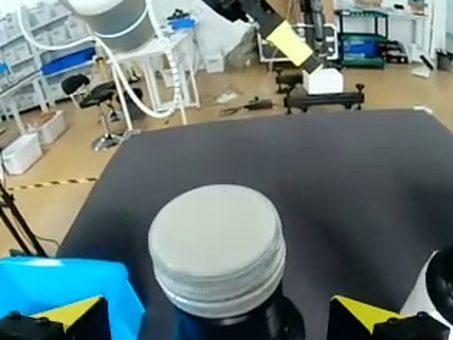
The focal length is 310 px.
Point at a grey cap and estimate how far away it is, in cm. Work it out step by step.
Position in the image: (217, 251)
Opposite edges: (154, 265), (282, 237)
Apparent size = √((282 − 154)² + (265 − 237)²) = 131 px
Actual size ≈ 3.6 cm
Distance from the camera = focal length × actual size ÷ apparent size = 310 × 3.6 ÷ 131 = 8.5 cm
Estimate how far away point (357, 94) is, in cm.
223.0
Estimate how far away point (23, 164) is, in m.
2.242
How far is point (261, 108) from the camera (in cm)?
259.4
